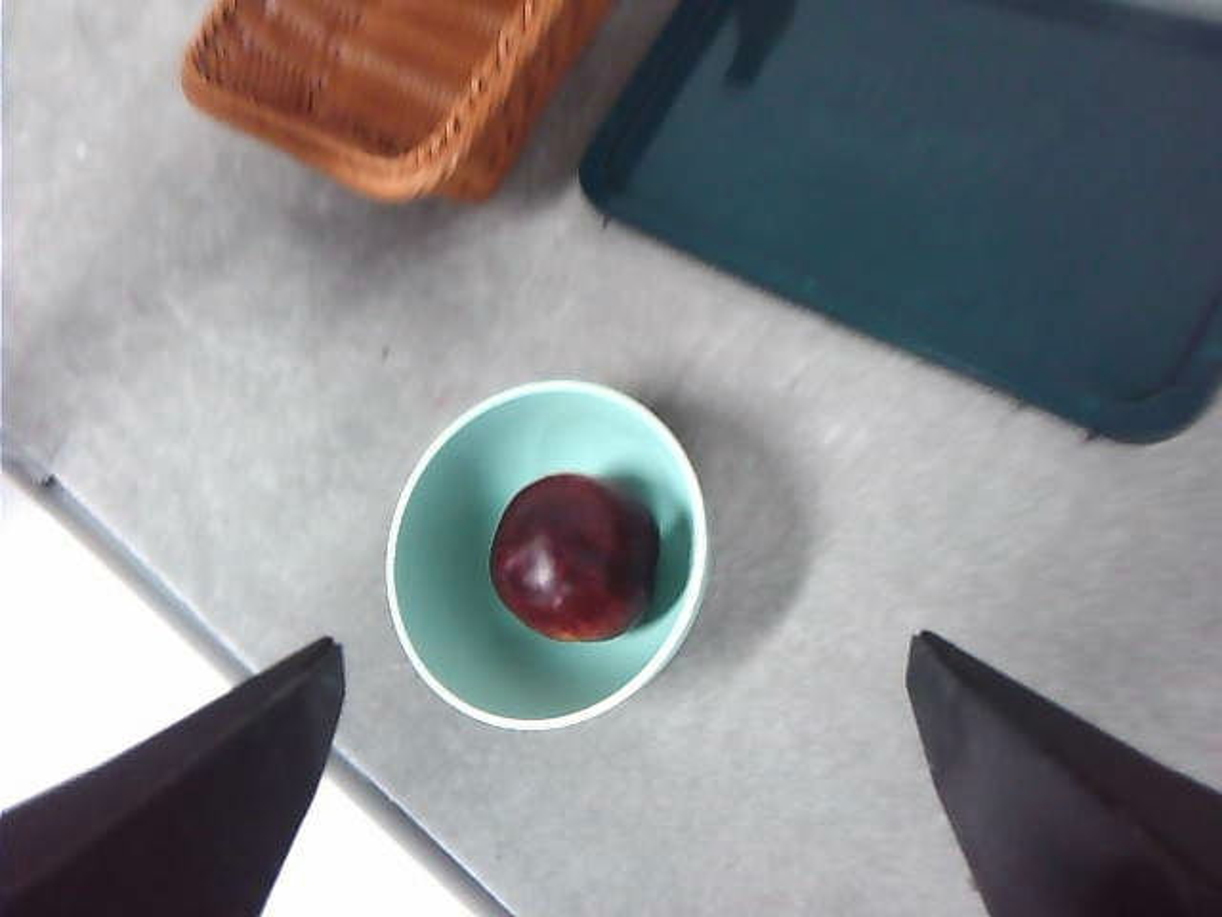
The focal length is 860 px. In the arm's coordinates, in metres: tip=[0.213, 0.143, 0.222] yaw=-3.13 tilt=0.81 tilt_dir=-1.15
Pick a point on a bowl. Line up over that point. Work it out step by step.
Bowl: at (455, 644)
Going straight down, the gripper lands at: (849, 733)
Error right in the image ≈ -0.135 m
Error up in the image ≈ 0.031 m
Image right, in the arm's axes = (cos(yaw), sin(yaw)) = (cos(-3.13), sin(-3.13)) = (-1.000, -0.012)
Image up, in the arm's axes = (-sin(yaw), cos(yaw)) = (0.012, -1.000)
Move = error right · image right + error up · image up = -0.135 · (-1.000, -0.012) + 0.031 · (0.012, -1.000) = (0.135, -0.029) m
New position = tip + move = (0.213, 0.143) + (0.135, -0.029) = (0.348, 0.114) m
Distance to move = √(0.135² + (-0.029)²) = 0.138 m
Lined up before the move (within 0.02 m)? 0.138 ≥ 0.02, so no
